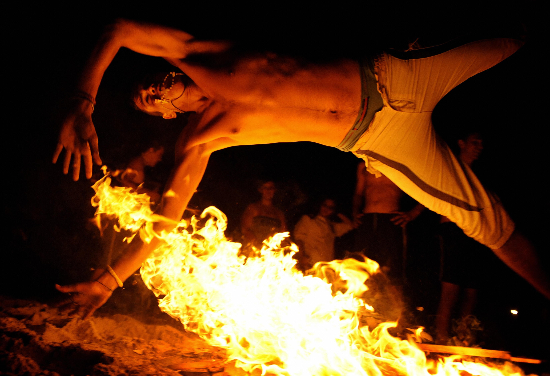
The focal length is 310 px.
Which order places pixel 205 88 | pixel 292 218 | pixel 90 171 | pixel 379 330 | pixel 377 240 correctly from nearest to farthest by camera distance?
pixel 90 171
pixel 205 88
pixel 379 330
pixel 377 240
pixel 292 218

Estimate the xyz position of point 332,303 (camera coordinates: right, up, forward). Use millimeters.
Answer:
(533, -1071, 2896)

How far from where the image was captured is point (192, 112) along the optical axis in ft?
9.16

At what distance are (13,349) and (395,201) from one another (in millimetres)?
3687

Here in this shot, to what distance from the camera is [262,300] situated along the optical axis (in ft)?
9.48

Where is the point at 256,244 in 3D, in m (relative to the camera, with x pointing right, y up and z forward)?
(-0.27, -0.81, 4.48)

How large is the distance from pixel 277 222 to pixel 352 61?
269cm

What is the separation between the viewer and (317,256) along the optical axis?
4.25m

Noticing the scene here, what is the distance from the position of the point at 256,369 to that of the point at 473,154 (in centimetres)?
313

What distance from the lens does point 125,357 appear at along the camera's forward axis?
234 cm

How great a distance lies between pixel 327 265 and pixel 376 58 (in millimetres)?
2649

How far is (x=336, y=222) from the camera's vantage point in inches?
178

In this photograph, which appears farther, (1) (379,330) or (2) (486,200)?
(1) (379,330)

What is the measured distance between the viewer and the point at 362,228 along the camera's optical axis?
387 cm

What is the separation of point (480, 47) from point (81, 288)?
3.32 metres

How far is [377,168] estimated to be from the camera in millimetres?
2660

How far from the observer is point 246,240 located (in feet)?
14.8

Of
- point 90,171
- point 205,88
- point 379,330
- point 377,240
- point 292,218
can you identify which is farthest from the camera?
point 292,218

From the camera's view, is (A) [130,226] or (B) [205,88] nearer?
(B) [205,88]

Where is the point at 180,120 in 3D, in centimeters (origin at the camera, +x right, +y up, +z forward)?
(-151, 107, 499)

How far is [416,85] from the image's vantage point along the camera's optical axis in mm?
2283

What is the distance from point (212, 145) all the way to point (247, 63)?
72 centimetres

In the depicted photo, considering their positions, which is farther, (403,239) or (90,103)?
(403,239)
